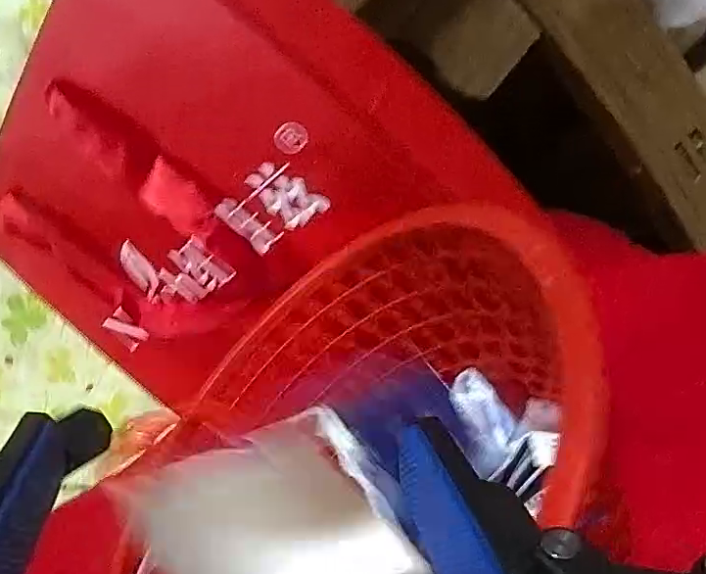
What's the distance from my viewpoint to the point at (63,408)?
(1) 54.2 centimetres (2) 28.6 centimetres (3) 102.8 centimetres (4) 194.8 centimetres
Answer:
3
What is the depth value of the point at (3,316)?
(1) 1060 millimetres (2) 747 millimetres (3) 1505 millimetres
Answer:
1
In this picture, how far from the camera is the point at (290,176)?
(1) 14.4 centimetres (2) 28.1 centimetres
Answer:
2
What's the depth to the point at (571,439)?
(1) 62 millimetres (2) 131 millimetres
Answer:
2
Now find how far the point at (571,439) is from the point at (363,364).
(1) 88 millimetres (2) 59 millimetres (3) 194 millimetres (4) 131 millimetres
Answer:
3
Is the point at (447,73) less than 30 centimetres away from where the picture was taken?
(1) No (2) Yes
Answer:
1
